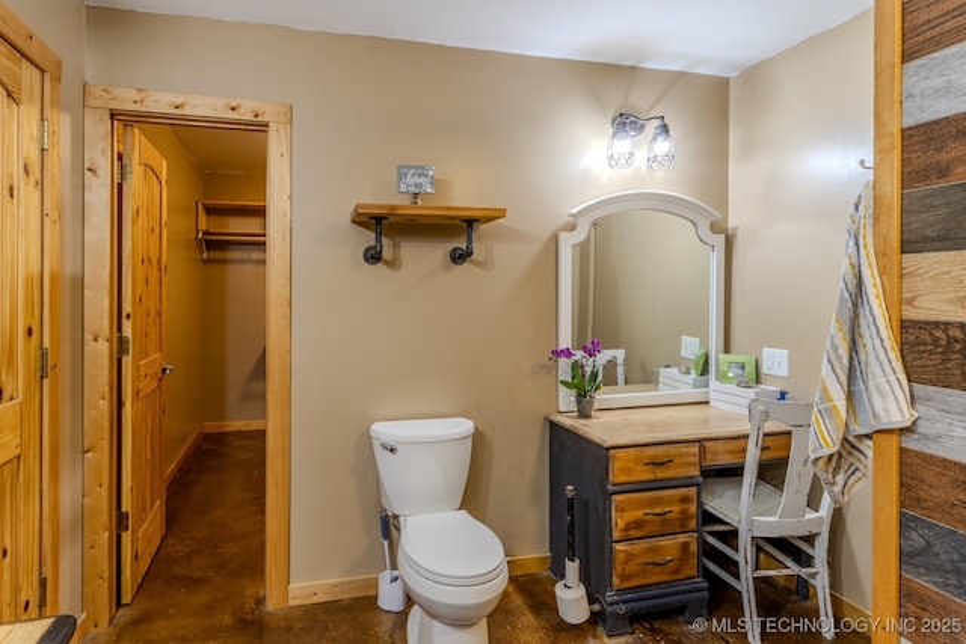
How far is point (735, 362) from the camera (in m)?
2.797
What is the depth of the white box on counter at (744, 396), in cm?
269.1
